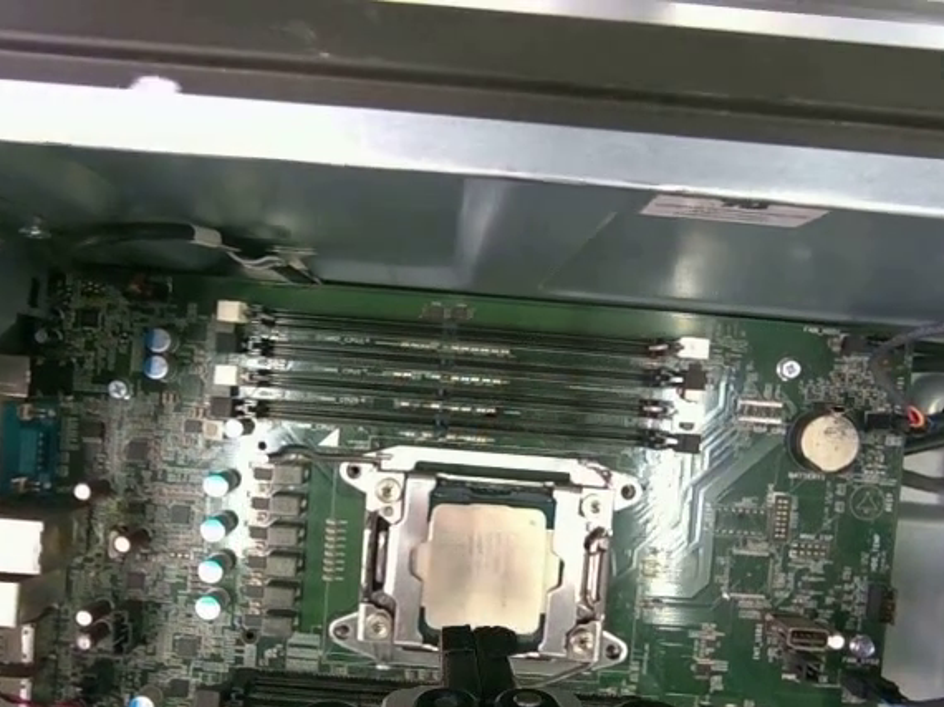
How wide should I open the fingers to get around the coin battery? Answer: ~2.4 centimeters
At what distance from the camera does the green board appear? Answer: ~22.7 centimeters
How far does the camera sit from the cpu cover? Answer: ~22.1 centimeters
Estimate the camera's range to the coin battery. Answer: ~22.0 centimeters
